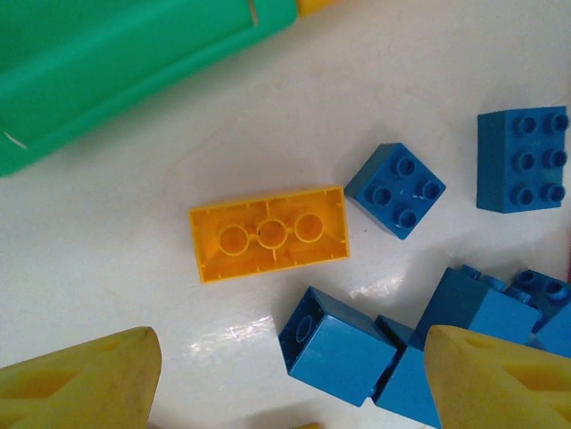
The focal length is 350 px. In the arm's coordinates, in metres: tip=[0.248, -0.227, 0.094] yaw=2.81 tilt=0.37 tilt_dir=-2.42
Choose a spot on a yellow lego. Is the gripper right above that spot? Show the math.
Yellow lego: pixel (274, 232)
Going straight down, the gripper lands at: (266, 280)
Error right in the picture ≈ 0.005 m
Error up in the picture ≈ 0.020 m
Picture right, in the arm's axes = (cos(yaw), sin(yaw)) = (cos(2.81), sin(2.81)) = (-0.946, 0.326)
Picture up, in the arm's axes = (-sin(yaw), cos(yaw)) = (-0.326, -0.946)
Move = error right × picture right + error up × picture up = 0.005 × (-0.946, 0.326) + 0.020 × (-0.326, -0.946) = (-0.011, -0.017) m
Goal = tip + move = (0.248, -0.227) + (-0.011, -0.017) = (0.237, -0.244) m
Length of the move = √((-0.011)² + (-0.017)²) = 0.02025 m
Lined up (within 0.02 m)? 0.02025 ≥ 0.02, so no
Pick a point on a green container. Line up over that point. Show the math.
Green container: pixel (80, 60)
Going straight down, the gripper lands at: (266, 280)
Error right in the picture ≈ -0.057 m
Error up in the picture ≈ 0.081 m
Picture right, in the arm's axes = (cos(yaw), sin(yaw)) = (cos(2.81), sin(2.81)) = (-0.946, 0.326)
Picture up, in the arm's axes = (-sin(yaw), cos(yaw)) = (-0.326, -0.946)
Move = error right × picture right + error up × picture up = -0.057 × (-0.946, 0.326) + 0.081 × (-0.326, -0.946) = (0.028, -0.095) m
Goal = tip + move = (0.248, -0.227) + (0.028, -0.095) = (0.276, -0.322) m
Length of the move = √(0.028² + (-0.095)²) = 0.099 m
Already lined up (within 0.02 m)? 0.099 ≥ 0.02, so no
